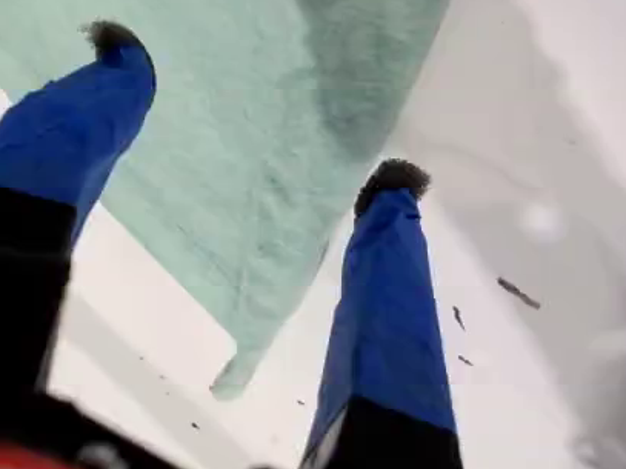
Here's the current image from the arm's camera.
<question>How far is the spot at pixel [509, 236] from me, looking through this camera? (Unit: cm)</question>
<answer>approx. 20.2 centimeters</answer>
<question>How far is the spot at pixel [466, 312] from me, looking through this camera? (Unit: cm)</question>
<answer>approx. 21.8 centimeters</answer>
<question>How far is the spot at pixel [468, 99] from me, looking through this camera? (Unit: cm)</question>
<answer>approx. 19.1 centimeters</answer>
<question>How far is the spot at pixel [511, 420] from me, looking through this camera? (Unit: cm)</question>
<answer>approx. 22.7 centimeters</answer>
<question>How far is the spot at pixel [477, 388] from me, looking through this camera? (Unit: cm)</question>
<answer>approx. 22.8 centimeters</answer>
